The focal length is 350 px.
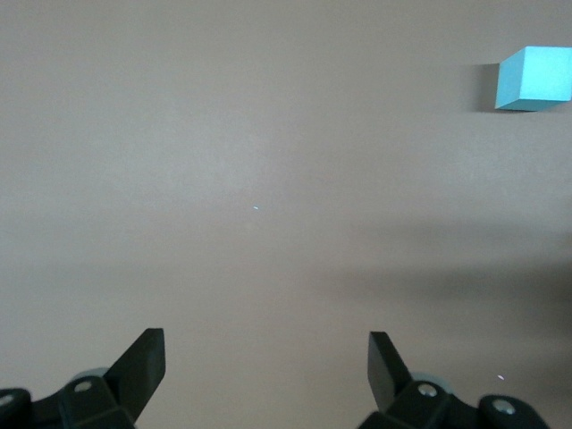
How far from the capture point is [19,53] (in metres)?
0.511

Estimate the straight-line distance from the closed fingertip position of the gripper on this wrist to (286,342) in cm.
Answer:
38.1

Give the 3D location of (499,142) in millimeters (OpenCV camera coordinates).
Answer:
(293, -106, 479)

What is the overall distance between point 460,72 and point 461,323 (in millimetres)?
357

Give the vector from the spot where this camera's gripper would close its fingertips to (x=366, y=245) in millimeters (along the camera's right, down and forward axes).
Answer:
(123, -23, 339)

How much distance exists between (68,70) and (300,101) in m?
0.348

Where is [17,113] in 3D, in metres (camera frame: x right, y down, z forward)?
(-0.410, -0.159, 0.519)

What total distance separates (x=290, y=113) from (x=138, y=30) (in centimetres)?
25.1

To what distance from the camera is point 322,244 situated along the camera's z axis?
50.7 cm

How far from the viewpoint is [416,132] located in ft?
1.591

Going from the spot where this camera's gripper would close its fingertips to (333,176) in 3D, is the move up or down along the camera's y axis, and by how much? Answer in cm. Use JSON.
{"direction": "up", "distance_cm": 12.2}

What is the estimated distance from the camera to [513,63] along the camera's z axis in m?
0.435

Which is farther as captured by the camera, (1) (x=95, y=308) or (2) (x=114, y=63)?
(1) (x=95, y=308)

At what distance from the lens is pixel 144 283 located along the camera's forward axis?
53.0 cm

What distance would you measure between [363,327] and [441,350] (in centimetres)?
12.0

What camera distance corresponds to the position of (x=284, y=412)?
0.534 m

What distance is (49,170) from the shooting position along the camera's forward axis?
524mm

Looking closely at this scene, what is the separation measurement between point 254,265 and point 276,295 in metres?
0.055

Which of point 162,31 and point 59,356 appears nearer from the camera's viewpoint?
point 162,31

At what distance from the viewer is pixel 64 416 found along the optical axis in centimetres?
9.3

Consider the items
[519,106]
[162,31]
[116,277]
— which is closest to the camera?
[519,106]

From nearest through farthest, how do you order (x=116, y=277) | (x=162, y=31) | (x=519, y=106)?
1. (x=519, y=106)
2. (x=162, y=31)
3. (x=116, y=277)

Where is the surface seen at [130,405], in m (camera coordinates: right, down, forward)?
(-0.056, 0.066, 0.121)

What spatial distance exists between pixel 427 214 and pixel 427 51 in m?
0.225

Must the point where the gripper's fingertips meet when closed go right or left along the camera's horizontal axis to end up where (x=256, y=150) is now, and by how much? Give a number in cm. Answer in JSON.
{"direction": "left", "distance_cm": 3.6}

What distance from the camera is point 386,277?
50.5cm

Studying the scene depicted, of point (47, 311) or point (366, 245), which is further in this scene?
point (47, 311)
